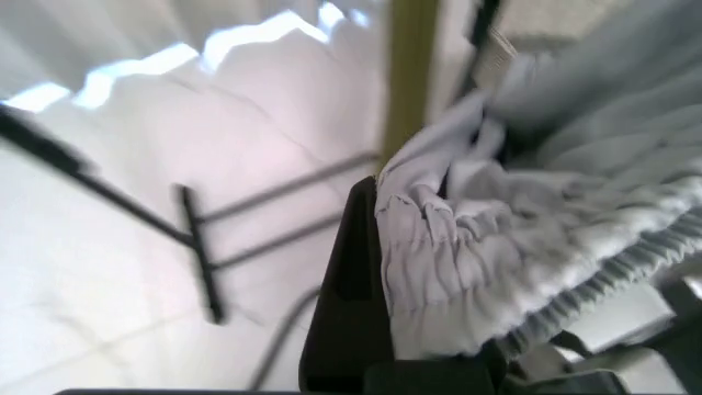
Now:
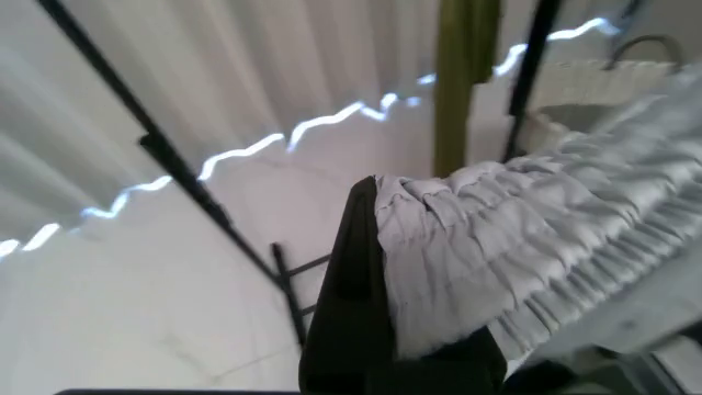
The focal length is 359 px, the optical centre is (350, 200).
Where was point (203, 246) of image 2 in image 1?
hidden
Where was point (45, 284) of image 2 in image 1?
out of view
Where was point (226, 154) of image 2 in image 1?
[121, 67]
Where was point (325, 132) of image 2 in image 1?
[254, 50]
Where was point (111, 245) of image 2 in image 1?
out of view
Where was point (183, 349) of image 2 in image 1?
[65, 311]
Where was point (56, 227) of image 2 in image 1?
out of view
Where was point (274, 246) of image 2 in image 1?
[182, 188]
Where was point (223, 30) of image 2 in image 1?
out of view
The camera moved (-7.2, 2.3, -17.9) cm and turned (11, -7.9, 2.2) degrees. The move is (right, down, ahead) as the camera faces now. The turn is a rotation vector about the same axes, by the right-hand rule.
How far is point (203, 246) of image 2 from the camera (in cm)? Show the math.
Same point in image 1: hidden, so can't triangulate
Estimated depth ~ 132.1 cm
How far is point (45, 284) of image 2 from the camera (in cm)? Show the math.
Same point in image 1: out of view, so can't triangulate
Estimated depth ~ 132.2 cm
